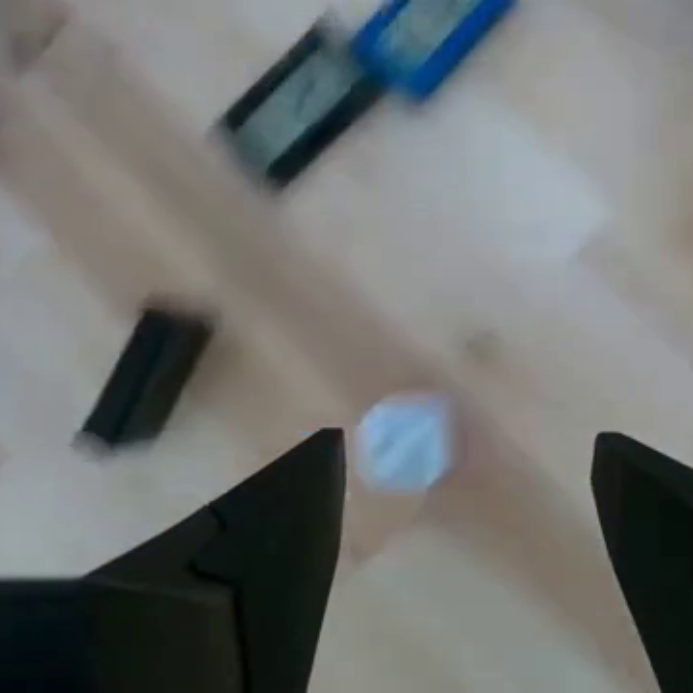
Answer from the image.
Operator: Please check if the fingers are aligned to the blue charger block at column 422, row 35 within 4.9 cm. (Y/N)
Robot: N.
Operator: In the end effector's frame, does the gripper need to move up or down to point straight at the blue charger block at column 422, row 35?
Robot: up
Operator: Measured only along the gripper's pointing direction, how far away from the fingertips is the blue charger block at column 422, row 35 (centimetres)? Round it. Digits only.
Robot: 17
